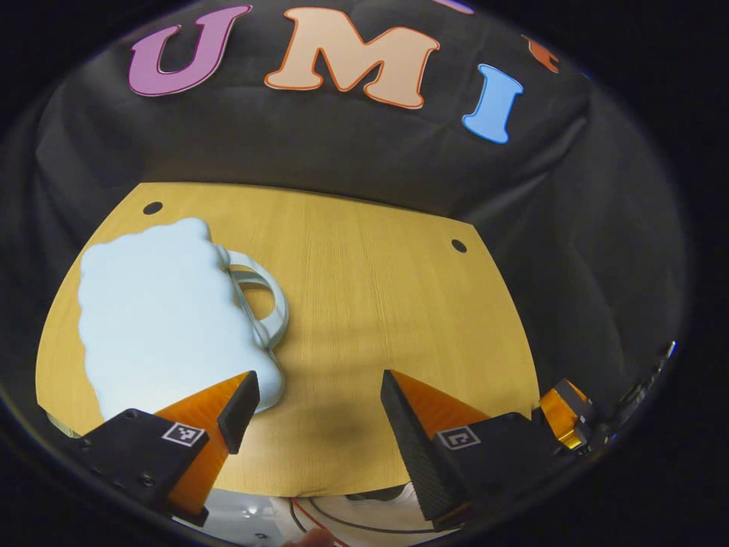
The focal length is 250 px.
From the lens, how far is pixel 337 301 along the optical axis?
1.425 ft

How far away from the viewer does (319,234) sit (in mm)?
533

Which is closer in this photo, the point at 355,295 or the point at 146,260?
the point at 146,260

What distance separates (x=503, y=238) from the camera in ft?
2.332

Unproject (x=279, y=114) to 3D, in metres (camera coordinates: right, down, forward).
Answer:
(-0.161, -0.390, 0.391)

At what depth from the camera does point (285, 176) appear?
551 mm

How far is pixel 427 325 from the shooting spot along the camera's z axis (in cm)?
46.6

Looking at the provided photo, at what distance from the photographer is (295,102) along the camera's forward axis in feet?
1.215

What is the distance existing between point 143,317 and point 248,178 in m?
0.503

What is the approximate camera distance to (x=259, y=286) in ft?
1.306

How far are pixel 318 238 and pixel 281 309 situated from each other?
232mm

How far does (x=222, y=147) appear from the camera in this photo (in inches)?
17.08

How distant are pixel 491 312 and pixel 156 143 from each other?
99.1 centimetres

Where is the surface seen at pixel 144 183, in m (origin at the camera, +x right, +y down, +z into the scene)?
(-0.649, -0.328, 0.462)

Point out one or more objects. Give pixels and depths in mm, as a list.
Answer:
- counter (386,304): 467 mm
- closed suitcase (166,327): 178 mm

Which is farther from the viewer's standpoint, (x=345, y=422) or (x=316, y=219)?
(x=316, y=219)

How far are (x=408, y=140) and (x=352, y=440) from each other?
2.238 ft

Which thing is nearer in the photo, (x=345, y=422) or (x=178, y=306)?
(x=178, y=306)
